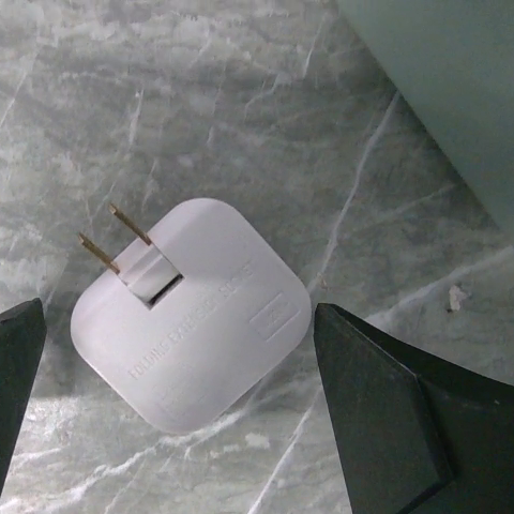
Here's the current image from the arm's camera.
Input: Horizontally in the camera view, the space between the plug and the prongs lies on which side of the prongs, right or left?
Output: Right
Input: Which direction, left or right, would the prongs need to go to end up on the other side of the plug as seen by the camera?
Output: Right
